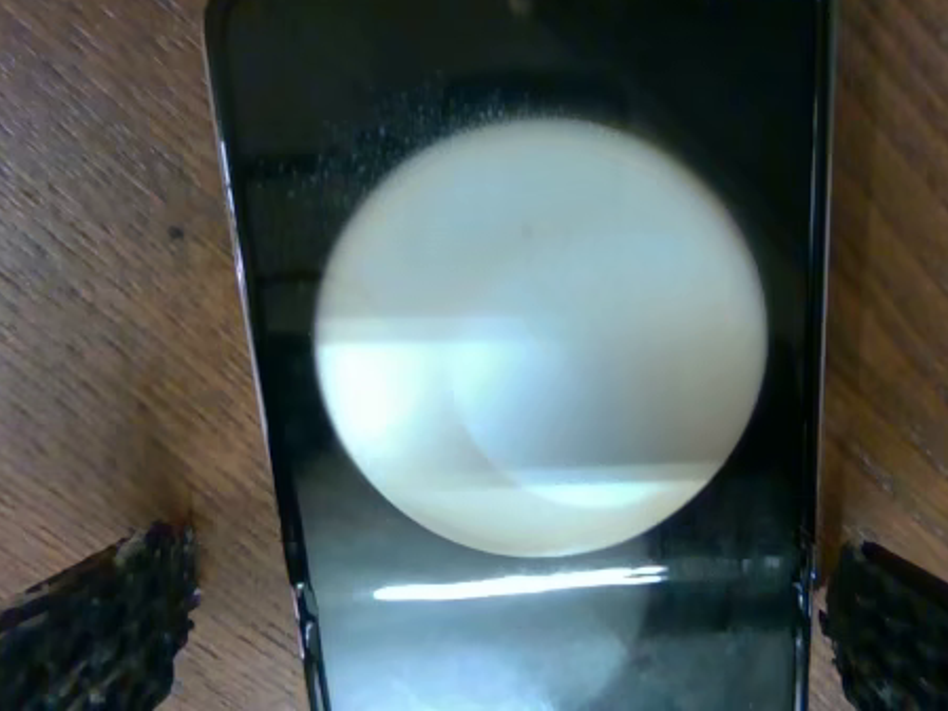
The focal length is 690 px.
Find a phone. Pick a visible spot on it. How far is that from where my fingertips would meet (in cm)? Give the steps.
Where the fingertips would meet: pixel (516, 574), depth: about 9.5 cm
Phone: pixel (486, 108), depth: about 9.0 cm
Ahead = object depth - fingertip depth = 9.0 - 9.5 = -0.5 cm
Right of the fingertips: about -0.4 cm
Down from the fingertips: about -6.3 cm
Straight-line distance = sqrt(ahead^2 + right^2 + down^2) = sqrt((-0.5)^2 + (-0.4)^2 + (-6.3)^2) = 6.3 cm
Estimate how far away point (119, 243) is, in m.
0.100
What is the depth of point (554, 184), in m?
0.092
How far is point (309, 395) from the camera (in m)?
0.097
